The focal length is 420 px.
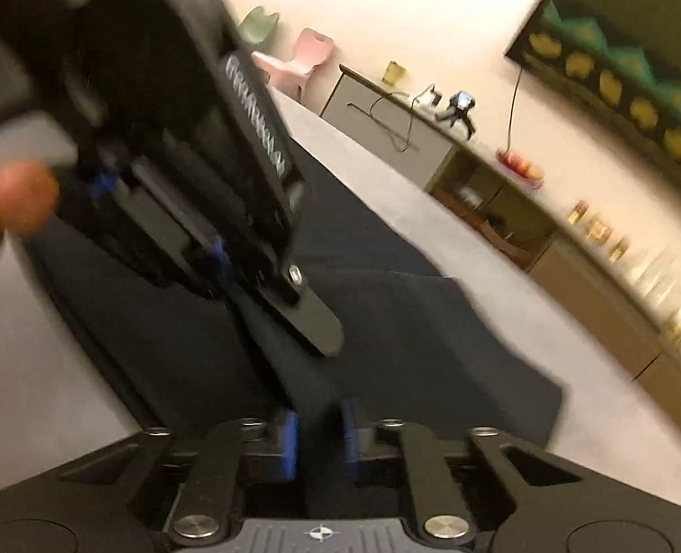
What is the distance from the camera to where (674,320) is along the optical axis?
1253mm

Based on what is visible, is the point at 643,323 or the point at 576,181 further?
the point at 576,181

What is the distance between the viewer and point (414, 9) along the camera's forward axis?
1730mm

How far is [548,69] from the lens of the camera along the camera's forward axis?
1384 mm

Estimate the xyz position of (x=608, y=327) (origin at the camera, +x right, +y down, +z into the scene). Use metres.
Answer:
(0.913, 0.159, 1.231)

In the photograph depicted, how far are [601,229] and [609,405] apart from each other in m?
1.328

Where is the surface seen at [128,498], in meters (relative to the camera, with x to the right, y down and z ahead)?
(-0.035, 0.036, 0.057)

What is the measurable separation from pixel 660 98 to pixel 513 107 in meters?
0.646

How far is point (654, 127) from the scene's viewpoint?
118.7 cm

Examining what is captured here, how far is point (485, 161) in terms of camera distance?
143.8cm

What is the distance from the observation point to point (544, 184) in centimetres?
160.1

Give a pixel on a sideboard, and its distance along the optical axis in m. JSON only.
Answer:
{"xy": [597, 287], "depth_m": 1.236}

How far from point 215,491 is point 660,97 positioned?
1.770 metres

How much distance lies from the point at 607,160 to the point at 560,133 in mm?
222

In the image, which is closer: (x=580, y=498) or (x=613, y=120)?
(x=580, y=498)

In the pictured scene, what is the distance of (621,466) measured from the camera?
0.312 m

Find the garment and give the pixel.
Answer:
(428, 343)

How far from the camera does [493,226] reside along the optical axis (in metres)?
1.534

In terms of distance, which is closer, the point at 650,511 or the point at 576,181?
the point at 650,511
